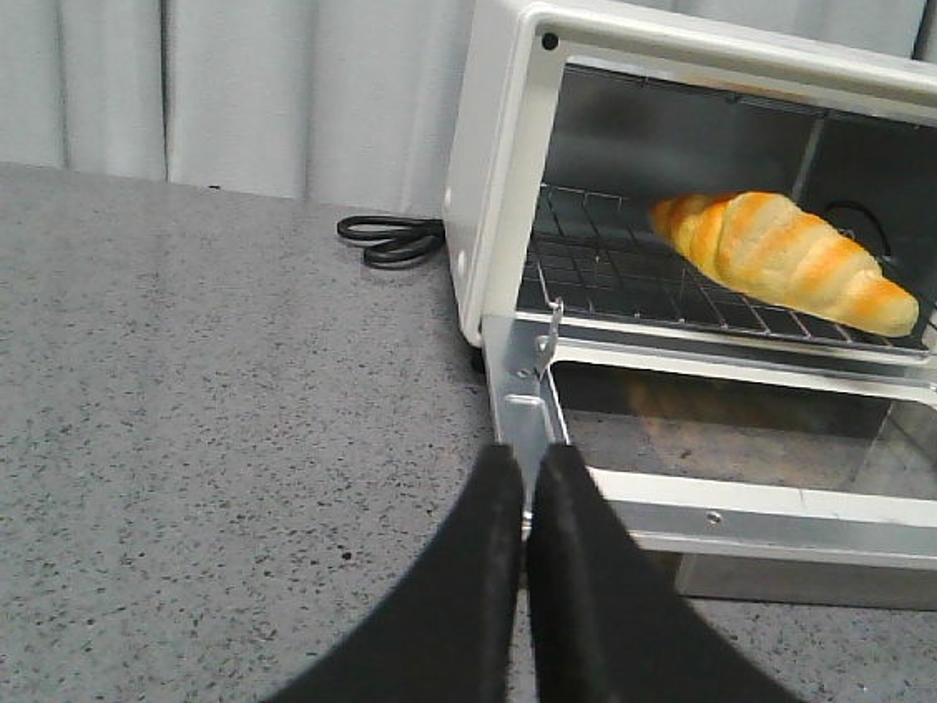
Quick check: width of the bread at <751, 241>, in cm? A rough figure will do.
roughly 5 centimeters
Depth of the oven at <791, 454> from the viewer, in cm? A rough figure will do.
roughly 44 centimeters
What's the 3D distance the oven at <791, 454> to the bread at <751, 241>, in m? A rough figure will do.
roughly 0.12 meters
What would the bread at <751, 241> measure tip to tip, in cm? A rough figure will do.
roughly 15 centimeters
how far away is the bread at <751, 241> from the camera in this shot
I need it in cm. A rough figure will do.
roughly 43 centimeters
